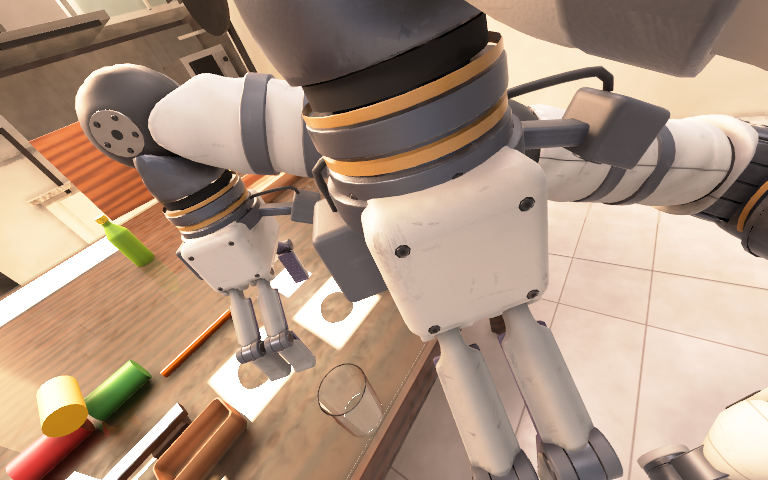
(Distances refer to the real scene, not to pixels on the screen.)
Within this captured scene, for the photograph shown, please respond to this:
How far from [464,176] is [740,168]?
36.3 cm

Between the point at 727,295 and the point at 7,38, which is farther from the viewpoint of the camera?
the point at 7,38

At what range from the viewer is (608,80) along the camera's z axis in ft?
0.340

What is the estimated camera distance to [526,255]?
88mm

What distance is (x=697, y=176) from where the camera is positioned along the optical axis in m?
0.275

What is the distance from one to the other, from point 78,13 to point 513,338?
4.639 metres

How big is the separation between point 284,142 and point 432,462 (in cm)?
121.3

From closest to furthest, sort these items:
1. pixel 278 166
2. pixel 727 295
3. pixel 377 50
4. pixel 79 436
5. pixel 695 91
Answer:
pixel 377 50, pixel 278 166, pixel 79 436, pixel 727 295, pixel 695 91

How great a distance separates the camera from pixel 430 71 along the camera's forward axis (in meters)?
0.070

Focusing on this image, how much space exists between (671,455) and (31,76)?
555.6 centimetres

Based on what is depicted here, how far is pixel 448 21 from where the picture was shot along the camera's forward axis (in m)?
0.065

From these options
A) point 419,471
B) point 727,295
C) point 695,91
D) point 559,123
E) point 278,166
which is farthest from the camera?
point 695,91

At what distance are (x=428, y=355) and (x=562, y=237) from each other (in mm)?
1445

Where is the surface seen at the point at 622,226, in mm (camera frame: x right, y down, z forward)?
(1228, -70, 1563)

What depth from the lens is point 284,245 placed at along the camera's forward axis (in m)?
0.357

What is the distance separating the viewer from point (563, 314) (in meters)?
1.305

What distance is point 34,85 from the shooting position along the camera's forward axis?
3298 millimetres

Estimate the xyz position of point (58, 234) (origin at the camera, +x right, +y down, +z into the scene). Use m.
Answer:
(-2.953, -0.050, 2.754)

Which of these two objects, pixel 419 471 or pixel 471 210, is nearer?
pixel 471 210

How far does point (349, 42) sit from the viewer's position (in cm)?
6.2

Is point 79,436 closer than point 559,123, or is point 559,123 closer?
point 559,123

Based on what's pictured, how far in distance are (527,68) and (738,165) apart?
260.5 cm

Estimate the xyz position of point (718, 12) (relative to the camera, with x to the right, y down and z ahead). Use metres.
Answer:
(0.027, -0.019, 0.025)
